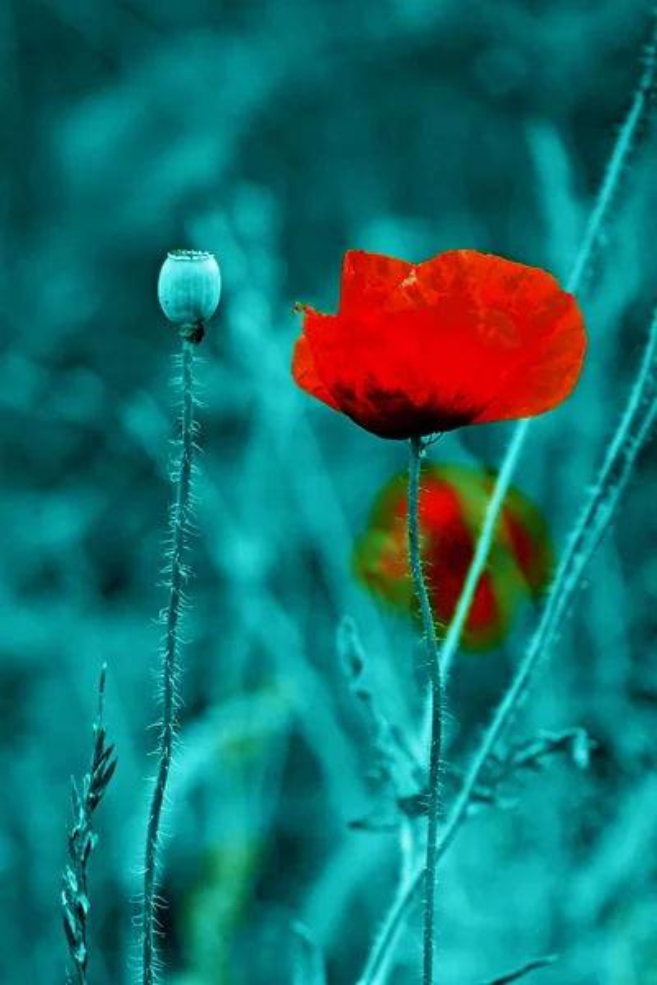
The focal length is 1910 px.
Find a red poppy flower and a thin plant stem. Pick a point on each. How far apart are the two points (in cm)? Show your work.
Red poppy flower: at (441, 342), depth ~ 39.3 cm
Thin plant stem: at (171, 650), depth ~ 36.5 cm
Gap in the image plane ~ 8.1 cm
Depth gap = 39.3 - 36.5 = 2.8 cm
Total distance = sqrt(gap in the image plane**2 + depth gap**2) = sqrt(8.1**2 + 2.8**2) = 8.6 cm
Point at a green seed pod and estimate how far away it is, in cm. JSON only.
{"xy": [189, 286], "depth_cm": 35.7}
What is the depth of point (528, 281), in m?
0.406
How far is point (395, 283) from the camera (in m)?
0.419
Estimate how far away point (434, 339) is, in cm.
39.3
